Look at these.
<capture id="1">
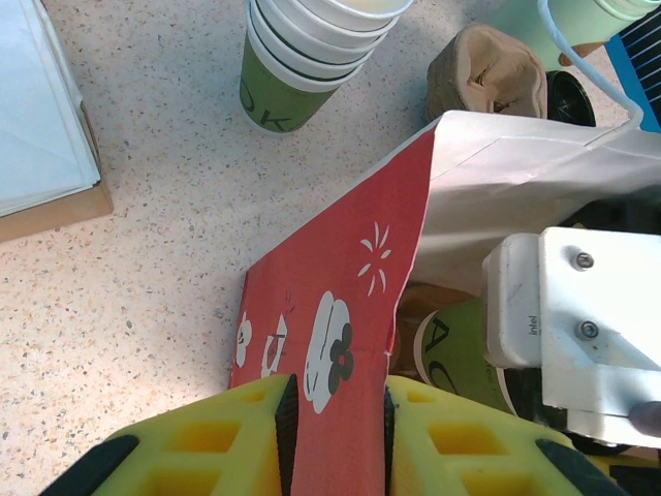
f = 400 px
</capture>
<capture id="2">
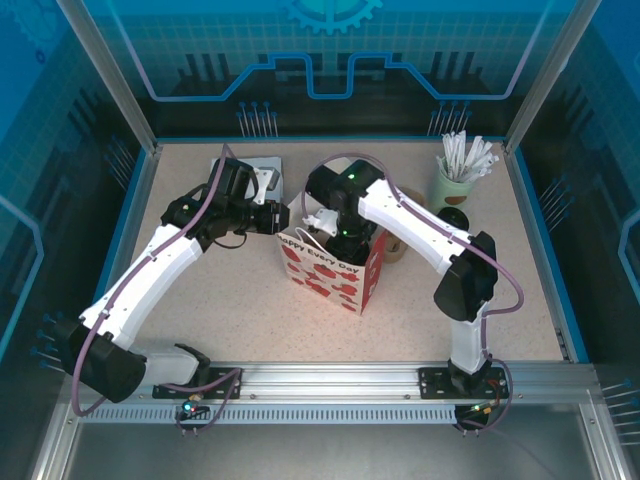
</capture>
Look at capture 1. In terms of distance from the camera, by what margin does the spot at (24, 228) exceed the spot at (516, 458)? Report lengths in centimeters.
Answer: ~20.7 cm
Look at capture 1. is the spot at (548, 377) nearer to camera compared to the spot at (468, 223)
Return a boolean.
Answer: True
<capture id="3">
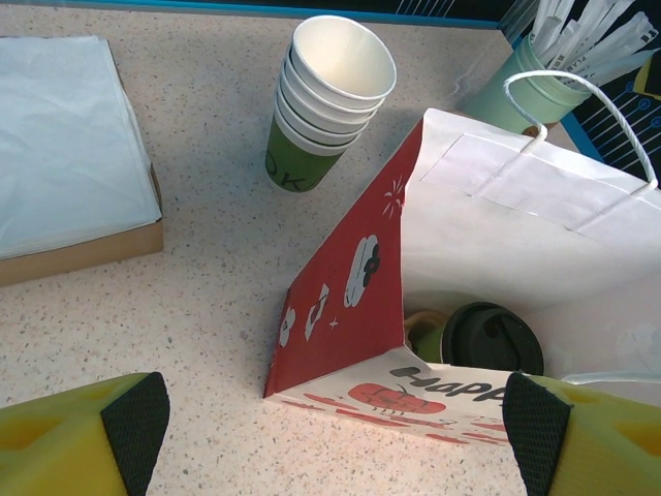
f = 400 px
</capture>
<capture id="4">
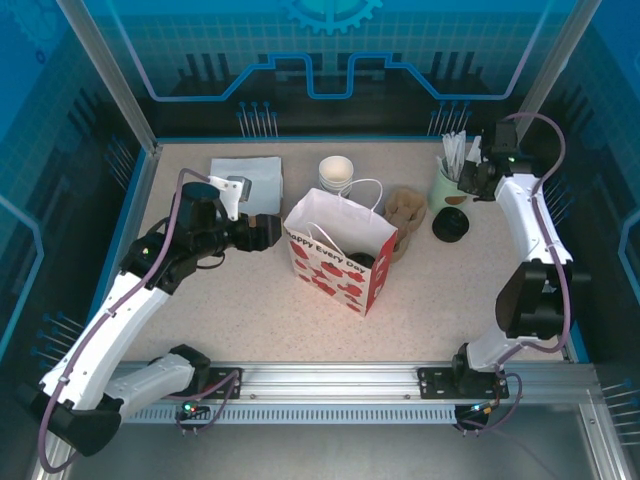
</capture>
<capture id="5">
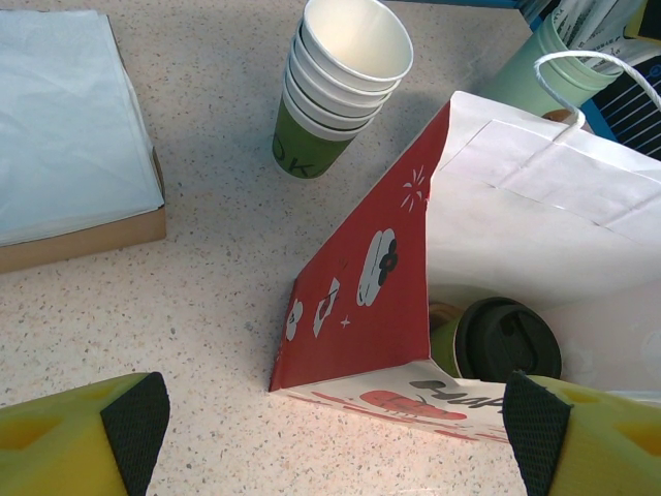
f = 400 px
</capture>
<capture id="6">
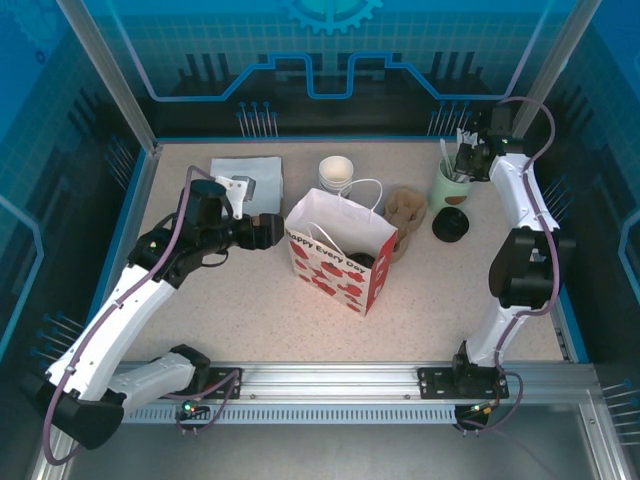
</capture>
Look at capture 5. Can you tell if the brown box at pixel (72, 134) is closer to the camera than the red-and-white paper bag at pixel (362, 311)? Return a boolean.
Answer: False
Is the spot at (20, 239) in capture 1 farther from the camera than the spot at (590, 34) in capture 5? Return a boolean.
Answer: False
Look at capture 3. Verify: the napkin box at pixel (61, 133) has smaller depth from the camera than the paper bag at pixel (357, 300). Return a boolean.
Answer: False
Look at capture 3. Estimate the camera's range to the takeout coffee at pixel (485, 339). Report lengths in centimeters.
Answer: ~30.9 cm
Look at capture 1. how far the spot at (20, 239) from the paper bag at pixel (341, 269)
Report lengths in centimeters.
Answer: ~26.6 cm
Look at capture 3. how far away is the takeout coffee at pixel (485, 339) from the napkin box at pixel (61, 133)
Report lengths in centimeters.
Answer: ~38.2 cm
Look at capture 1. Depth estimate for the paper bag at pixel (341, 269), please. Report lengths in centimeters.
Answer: ~12.8 cm
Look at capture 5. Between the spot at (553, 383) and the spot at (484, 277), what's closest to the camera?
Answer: The spot at (553, 383)
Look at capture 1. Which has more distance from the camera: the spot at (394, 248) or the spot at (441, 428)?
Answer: The spot at (394, 248)
